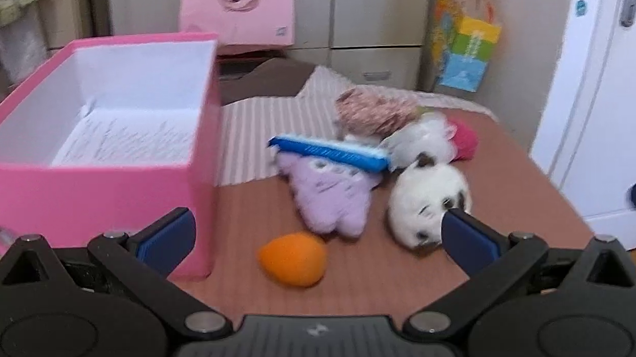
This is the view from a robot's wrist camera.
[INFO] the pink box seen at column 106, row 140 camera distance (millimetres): 417
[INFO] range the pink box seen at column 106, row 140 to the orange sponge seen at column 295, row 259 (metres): 0.296
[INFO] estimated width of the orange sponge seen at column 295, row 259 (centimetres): 5.0
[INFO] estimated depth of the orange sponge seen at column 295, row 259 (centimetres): 25.7
